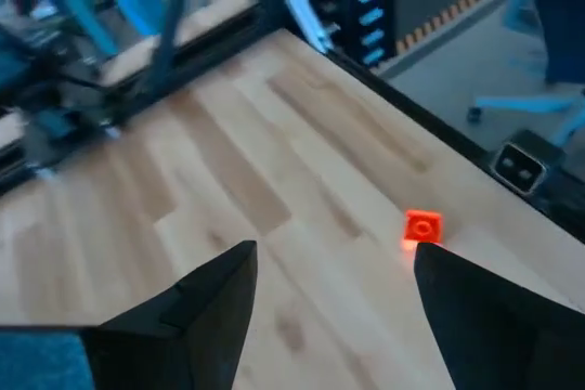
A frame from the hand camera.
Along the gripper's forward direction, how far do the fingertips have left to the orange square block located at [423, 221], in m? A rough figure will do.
0.19

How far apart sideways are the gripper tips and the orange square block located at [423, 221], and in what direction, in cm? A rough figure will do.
right by 9

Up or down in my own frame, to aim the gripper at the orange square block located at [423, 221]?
down

